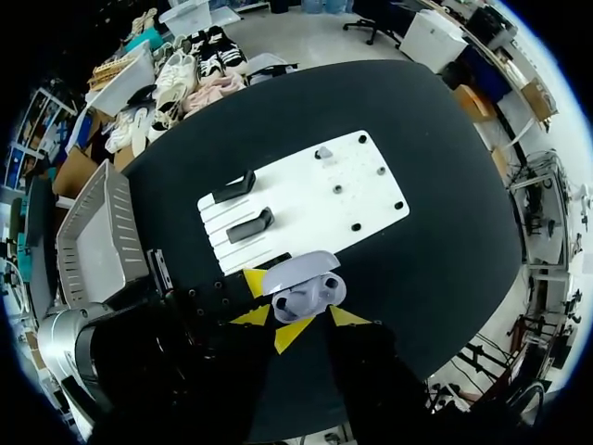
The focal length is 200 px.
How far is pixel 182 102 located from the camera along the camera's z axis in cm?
49.5

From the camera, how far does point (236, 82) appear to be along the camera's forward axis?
0.472m

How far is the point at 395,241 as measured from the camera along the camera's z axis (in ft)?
0.920

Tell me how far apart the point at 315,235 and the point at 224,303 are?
177 millimetres

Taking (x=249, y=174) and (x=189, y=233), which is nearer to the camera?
(x=249, y=174)

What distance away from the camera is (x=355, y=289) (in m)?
0.275

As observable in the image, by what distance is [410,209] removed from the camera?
28.4 cm

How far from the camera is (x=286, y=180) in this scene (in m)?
0.277

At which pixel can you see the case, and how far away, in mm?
[301,278], 103 mm

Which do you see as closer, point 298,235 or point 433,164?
point 298,235

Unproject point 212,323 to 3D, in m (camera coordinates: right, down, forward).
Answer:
(-0.060, 0.061, 0.113)

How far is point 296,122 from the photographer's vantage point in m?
0.293

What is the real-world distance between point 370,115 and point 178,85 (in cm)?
70.5

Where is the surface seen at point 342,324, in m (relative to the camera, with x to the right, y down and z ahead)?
(0.019, 0.043, 0.083)

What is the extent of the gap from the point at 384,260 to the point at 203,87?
0.747m

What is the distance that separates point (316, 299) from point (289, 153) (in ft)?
0.784

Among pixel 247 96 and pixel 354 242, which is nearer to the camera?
pixel 354 242

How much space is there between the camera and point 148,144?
53.2 centimetres
